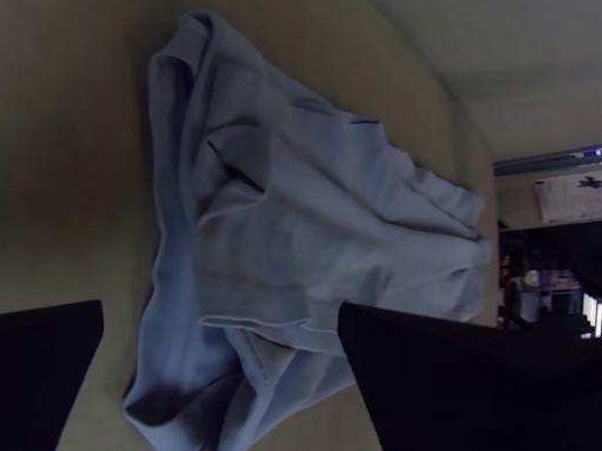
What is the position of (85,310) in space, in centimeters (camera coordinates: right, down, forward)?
(-5.2, 2.2, 8.7)

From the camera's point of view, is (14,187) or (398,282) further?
(398,282)

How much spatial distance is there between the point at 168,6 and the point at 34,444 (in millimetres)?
205

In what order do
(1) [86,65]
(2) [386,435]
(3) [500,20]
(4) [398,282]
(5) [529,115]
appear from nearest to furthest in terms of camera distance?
1. (2) [386,435]
2. (1) [86,65]
3. (4) [398,282]
4. (3) [500,20]
5. (5) [529,115]

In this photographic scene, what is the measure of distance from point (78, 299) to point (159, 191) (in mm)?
60

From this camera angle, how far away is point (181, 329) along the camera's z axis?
0.572ft

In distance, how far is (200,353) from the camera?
18.2 cm

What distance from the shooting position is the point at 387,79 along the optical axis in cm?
41.1

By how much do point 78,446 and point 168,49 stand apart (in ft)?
0.602

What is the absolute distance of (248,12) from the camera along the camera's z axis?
233mm

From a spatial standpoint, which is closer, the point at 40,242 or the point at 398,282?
the point at 40,242

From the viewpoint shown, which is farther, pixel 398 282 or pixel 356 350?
pixel 398 282

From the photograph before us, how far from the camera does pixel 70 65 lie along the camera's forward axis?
137mm

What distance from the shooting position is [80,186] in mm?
142

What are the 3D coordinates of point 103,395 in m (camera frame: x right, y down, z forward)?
(-0.079, 0.074, 0.143)

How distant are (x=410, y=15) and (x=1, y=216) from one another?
49.4cm

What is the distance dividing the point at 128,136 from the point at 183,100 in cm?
3.3

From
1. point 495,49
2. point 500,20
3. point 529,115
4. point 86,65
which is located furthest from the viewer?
point 529,115

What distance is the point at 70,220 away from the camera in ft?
0.451

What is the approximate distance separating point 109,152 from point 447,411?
0.153 metres

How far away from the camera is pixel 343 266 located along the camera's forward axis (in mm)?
262

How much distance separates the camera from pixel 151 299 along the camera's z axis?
0.165m

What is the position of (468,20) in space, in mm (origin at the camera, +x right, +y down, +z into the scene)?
(233, -261, 447)
